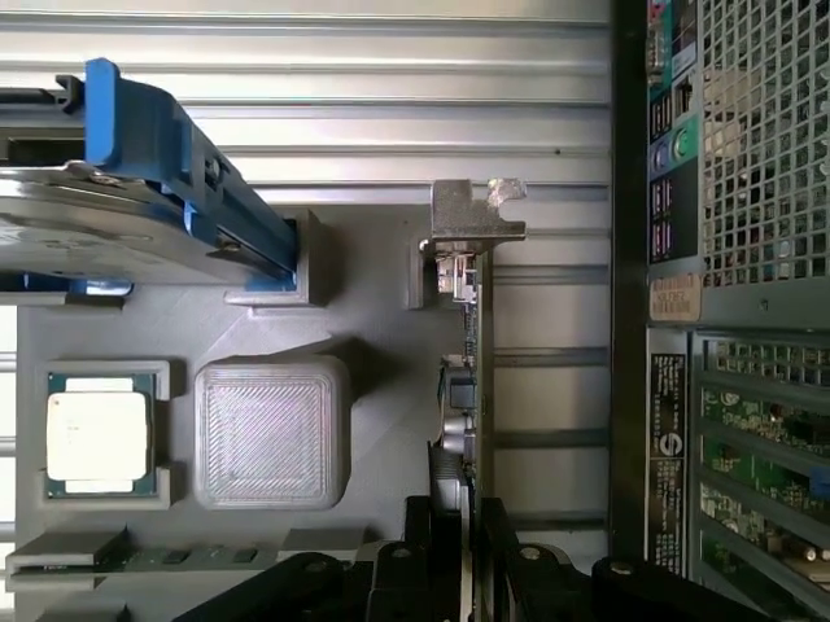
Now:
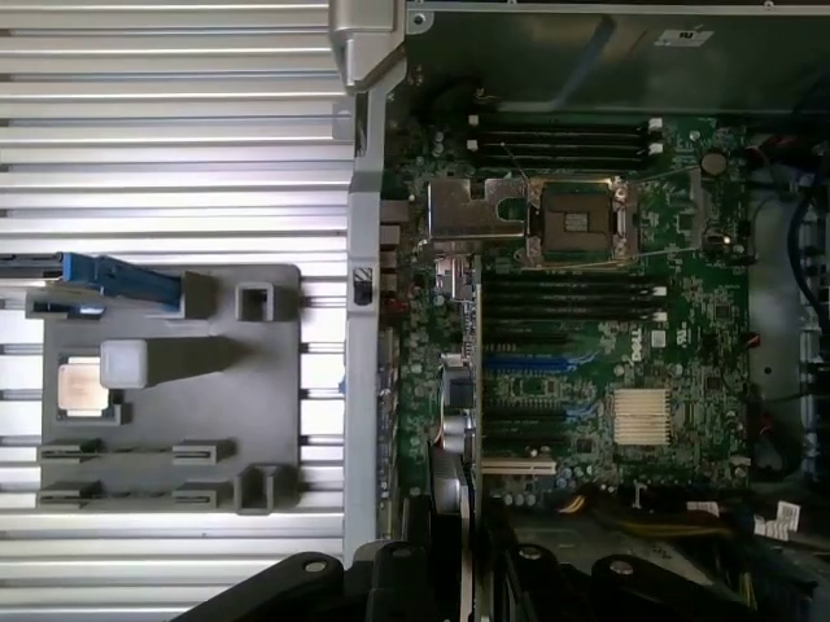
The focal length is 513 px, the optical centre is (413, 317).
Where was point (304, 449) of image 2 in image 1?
hidden
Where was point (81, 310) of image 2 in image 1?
[88, 288]
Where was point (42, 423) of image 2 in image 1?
[16, 503]
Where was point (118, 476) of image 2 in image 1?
[166, 600]
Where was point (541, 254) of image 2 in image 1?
out of view
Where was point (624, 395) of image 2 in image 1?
out of view
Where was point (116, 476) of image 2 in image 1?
[161, 600]
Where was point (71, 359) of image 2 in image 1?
[72, 383]
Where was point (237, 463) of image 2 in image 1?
hidden
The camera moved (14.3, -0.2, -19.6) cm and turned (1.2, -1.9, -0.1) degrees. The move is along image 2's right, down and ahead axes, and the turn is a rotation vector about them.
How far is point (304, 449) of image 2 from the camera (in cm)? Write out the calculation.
Match in image 1: hidden, so can't triangulate
Depth by eye ≈ 43.3 cm
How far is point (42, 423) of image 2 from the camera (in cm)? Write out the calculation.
Match in image 1: (16, 503)
Lens distortion: small
Corrected for the turn = (16, 503) rotated by (-1.2, 1.9, 0.1) degrees = (39, 510)
Shift in y = 510 - 423 = 87 px
Pixels from centre = 510 - 317 = 193 px
Depth = (focal length × move down - pixels from centre × move ahead) / shift = (513 × (-0.2) - 193 × (-19.6)) / 87 = (-102.6 - (-3782.8)) / 87 = 3680.2 / 87 = 42.3 cm
